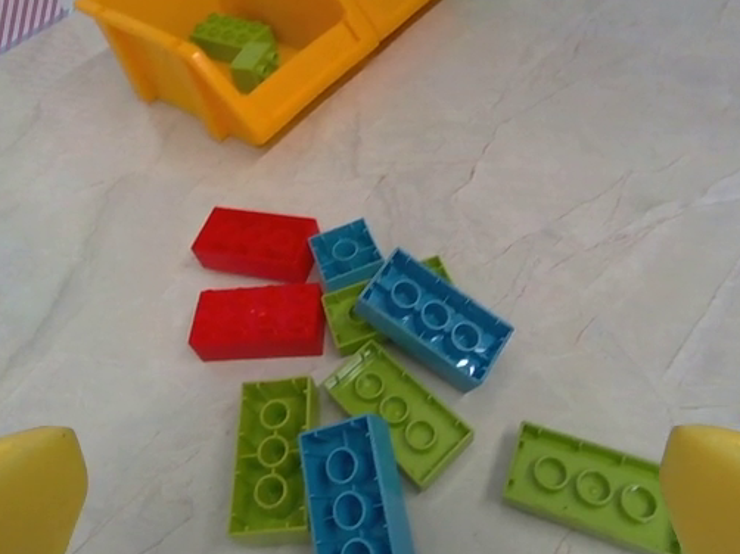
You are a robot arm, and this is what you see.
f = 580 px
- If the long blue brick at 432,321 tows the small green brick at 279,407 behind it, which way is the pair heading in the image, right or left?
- right
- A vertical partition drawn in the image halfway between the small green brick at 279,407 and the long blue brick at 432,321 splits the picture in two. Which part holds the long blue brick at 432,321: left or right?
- right
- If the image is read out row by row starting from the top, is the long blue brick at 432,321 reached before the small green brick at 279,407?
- yes
